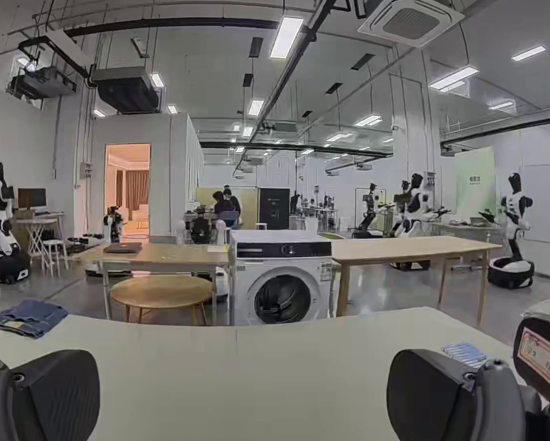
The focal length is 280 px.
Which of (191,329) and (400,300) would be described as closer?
(191,329)

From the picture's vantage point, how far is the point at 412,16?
2.543 metres

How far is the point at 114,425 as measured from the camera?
1.482 ft

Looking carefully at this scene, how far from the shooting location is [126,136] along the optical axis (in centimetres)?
574.9

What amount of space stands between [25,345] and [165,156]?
19.517 ft

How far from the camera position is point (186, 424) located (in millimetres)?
513

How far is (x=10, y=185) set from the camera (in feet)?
11.639

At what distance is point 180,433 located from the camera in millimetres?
478

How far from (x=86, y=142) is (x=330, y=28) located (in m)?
6.231

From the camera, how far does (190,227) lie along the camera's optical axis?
295.0 centimetres

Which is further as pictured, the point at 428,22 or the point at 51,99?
the point at 51,99

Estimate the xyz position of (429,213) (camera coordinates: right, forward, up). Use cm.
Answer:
(253.3, 425.2, 11.0)

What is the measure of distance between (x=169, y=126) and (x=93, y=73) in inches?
86.32

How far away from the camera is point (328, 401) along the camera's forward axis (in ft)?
2.077

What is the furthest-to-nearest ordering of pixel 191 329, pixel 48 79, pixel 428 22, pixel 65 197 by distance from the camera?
pixel 65 197 > pixel 48 79 > pixel 428 22 > pixel 191 329

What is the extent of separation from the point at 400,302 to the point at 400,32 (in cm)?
331.0

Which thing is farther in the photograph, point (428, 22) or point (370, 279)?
point (370, 279)

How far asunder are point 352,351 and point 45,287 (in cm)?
344.7

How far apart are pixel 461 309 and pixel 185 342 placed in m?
2.935

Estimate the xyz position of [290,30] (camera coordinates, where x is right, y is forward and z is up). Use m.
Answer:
(0.286, 3.309, 2.579)

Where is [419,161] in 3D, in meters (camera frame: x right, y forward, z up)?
(3.547, 6.323, 1.417)

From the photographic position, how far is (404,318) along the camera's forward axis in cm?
117.8

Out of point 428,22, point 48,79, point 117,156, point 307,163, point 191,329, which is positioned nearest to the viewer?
point 191,329
